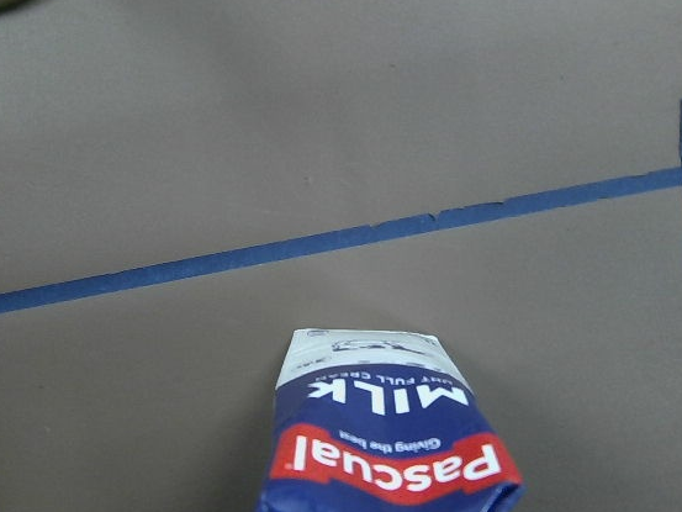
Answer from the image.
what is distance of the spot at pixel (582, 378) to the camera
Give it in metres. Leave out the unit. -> 0.301
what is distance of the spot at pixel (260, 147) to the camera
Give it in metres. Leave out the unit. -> 0.292
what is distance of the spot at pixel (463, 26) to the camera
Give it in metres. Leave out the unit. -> 0.289
